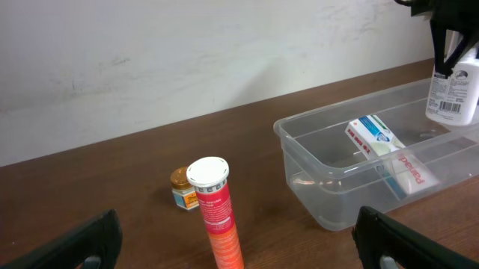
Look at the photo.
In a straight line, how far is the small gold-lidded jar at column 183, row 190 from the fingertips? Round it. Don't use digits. Twenty-five centimetres
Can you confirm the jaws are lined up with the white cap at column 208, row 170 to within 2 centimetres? No
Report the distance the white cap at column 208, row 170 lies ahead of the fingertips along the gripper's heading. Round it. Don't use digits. Eight centimetres
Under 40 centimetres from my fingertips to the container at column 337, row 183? Yes
